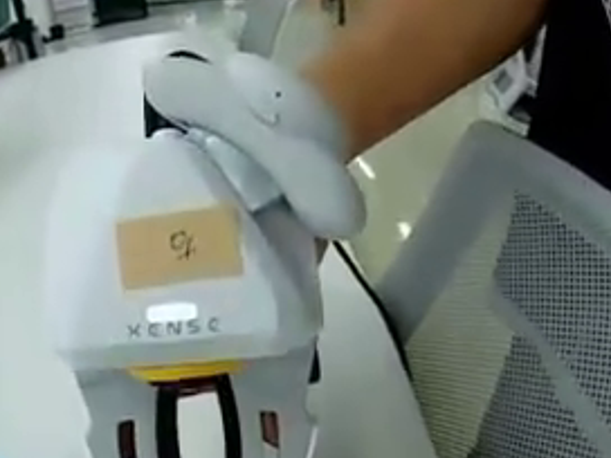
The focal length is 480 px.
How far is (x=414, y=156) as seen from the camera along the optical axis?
8.340 feet

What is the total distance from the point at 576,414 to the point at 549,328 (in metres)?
0.055

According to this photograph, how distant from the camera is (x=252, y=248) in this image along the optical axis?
0.321 feet

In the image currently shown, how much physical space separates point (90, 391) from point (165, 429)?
1.19 inches

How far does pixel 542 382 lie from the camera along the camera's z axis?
25.7cm

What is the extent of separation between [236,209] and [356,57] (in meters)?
0.135

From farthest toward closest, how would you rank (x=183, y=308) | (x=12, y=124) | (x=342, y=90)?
(x=12, y=124) > (x=342, y=90) > (x=183, y=308)

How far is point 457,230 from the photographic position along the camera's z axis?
0.333 m

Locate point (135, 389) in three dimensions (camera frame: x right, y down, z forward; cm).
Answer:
(-5.7, 5.4, 14.6)

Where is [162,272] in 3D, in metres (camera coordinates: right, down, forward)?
(-0.028, 0.008, 0.091)

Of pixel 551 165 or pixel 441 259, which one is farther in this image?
pixel 441 259

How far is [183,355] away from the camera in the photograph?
91 millimetres

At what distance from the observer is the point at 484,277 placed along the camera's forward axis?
31.9 centimetres

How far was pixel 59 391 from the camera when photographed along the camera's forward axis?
0.276 meters

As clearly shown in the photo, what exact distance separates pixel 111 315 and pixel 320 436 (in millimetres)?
209

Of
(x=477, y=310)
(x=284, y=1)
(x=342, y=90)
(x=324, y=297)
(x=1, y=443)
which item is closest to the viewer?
(x=342, y=90)

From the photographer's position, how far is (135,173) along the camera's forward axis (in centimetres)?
9.9

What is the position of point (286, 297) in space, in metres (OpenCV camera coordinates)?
(-0.004, 0.015, 0.101)

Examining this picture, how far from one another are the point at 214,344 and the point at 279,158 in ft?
0.134

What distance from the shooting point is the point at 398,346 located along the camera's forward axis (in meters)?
0.328

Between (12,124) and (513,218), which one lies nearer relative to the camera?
(513,218)

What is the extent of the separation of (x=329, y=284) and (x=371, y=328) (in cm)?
5.8

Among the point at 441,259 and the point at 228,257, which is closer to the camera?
the point at 228,257
